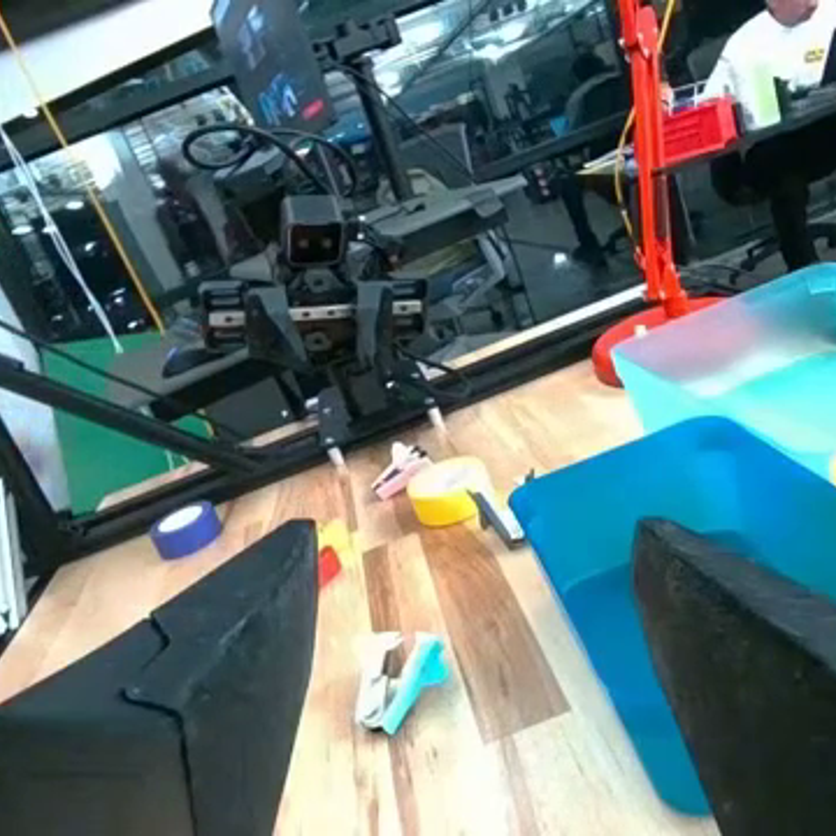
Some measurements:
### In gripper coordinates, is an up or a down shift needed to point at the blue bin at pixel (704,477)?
In the tool frame, pointing straight at the blue bin at pixel (704,477) requires the gripper to move down.

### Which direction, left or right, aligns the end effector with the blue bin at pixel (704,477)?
The lateral correction needed for the blue bin at pixel (704,477) is to the right.

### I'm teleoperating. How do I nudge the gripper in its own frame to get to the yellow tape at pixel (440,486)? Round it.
Measured from the fingertips in the tool frame, the yellow tape at pixel (440,486) lies 1 centimetre right, 19 centimetres down and 41 centimetres forward.

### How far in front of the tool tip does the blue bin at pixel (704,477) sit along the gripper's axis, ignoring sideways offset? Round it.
Ignoring sideways offset, the blue bin at pixel (704,477) is ahead of the fingertips along the gripper's axis by 29 centimetres.

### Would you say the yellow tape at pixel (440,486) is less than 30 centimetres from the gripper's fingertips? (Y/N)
N.

